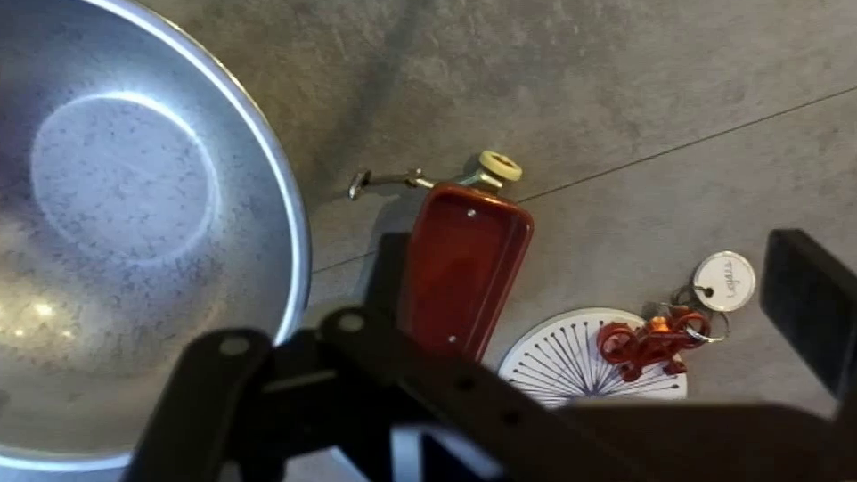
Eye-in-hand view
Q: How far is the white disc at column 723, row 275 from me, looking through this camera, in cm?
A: 34 centimeters
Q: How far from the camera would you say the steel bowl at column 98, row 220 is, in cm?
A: 31 centimeters
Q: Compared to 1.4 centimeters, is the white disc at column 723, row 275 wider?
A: Yes
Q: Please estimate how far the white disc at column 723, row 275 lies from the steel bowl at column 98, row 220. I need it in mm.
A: 313 millimeters
